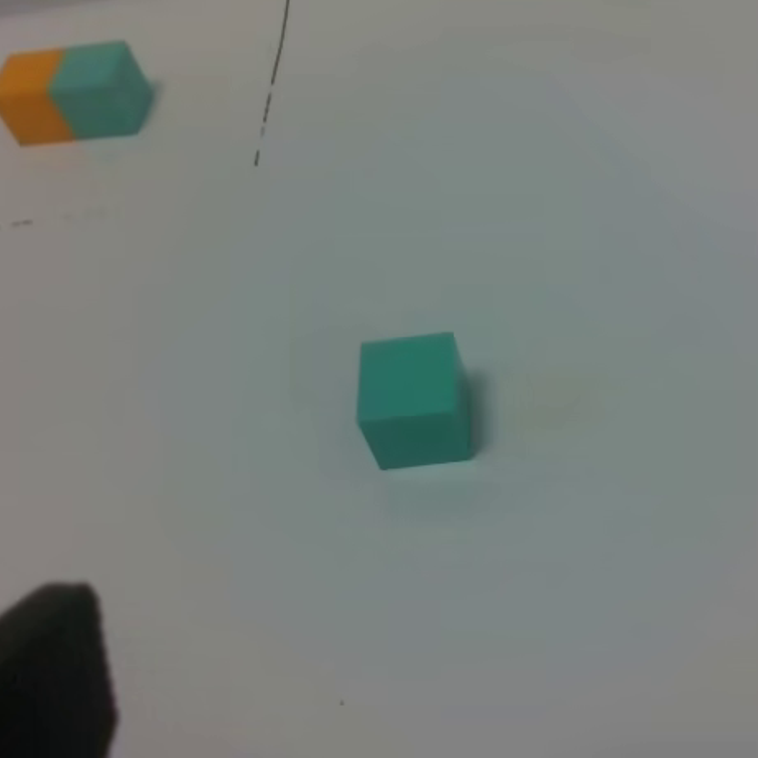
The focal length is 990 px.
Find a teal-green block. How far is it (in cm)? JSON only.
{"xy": [413, 398], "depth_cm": 40.8}
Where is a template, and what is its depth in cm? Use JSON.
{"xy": [69, 92], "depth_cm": 60.6}
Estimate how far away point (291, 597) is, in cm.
40.9
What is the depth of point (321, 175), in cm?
57.7
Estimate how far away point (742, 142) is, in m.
0.53
